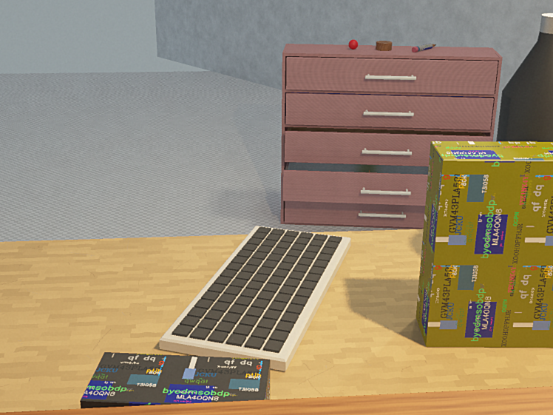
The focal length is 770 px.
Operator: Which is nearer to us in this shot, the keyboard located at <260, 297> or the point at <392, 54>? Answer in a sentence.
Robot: It's the keyboard located at <260, 297>.
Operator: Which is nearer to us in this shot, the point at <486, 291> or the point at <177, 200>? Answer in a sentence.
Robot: It's the point at <486, 291>.
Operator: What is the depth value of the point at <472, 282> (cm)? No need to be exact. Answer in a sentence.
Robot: The point at <472, 282> sits about 74 cm away.
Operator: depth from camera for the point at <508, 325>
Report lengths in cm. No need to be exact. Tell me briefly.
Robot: Around 76 cm.
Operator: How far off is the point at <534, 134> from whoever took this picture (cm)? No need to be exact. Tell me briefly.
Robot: Around 76 cm.
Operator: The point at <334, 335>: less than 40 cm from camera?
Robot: no
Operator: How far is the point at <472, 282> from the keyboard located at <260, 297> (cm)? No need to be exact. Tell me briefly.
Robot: Roughly 22 cm.
